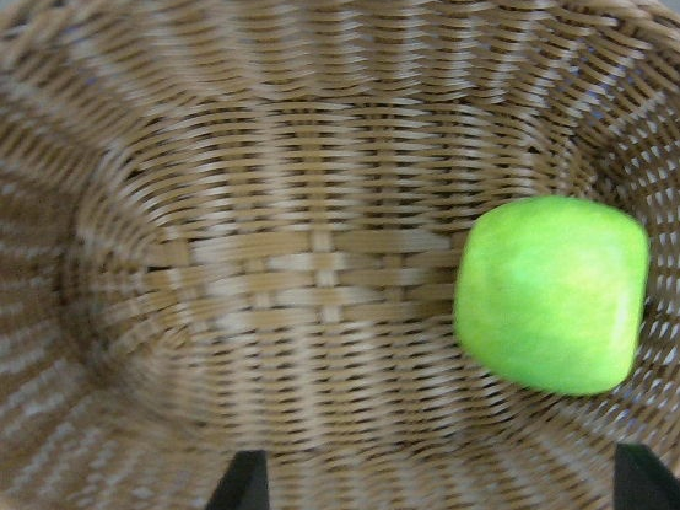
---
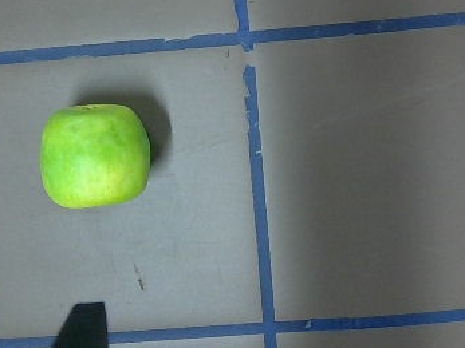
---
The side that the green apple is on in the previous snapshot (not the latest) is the right.
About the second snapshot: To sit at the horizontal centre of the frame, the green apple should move right.
